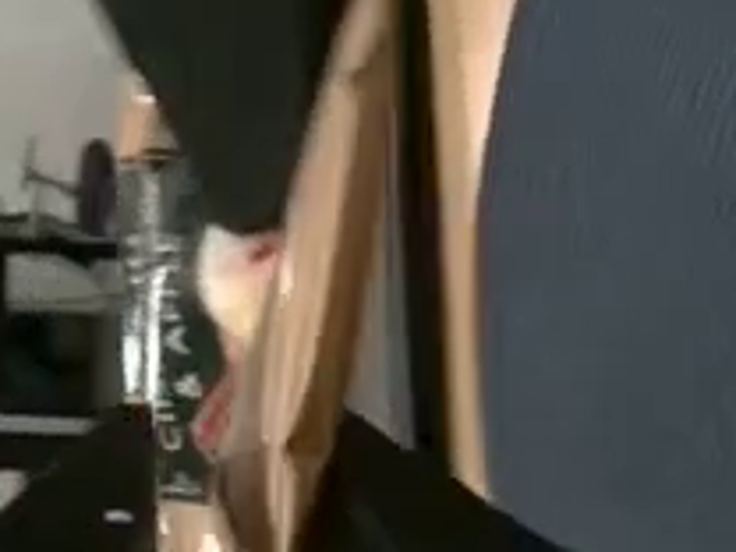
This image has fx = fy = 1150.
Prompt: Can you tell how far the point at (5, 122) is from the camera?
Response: Its depth is about 4.039 metres.

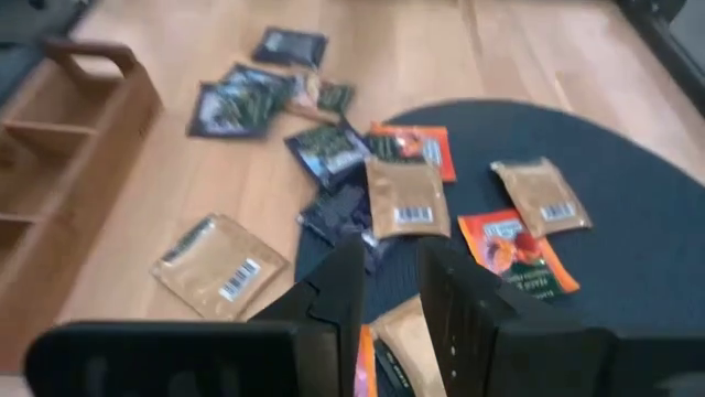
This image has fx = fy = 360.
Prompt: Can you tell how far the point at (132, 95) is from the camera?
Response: Its depth is about 0.298 metres.

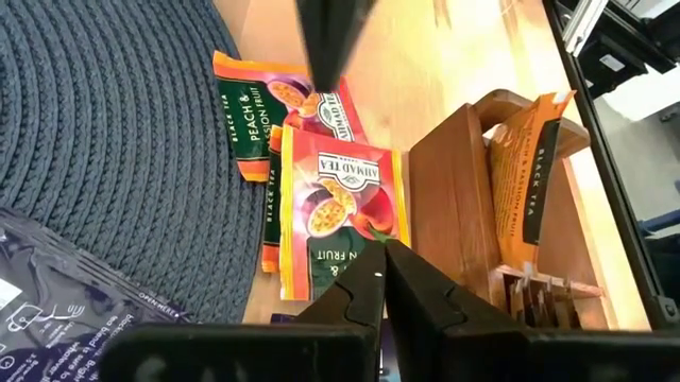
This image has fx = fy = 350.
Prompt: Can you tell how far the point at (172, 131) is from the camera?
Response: Its depth is about 0.143 metres.

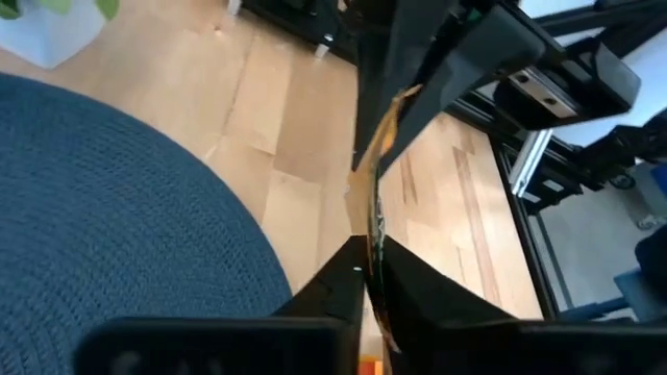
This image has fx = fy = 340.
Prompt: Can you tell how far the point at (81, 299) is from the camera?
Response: Its depth is about 0.178 metres.

